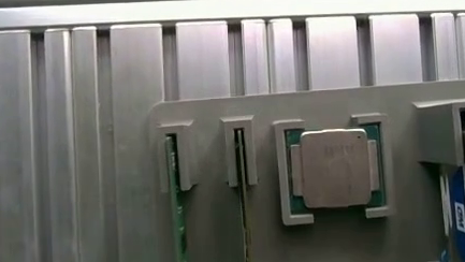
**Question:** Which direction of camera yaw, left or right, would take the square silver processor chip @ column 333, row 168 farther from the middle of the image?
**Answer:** left

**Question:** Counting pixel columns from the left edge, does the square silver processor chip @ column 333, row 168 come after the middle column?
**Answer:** yes

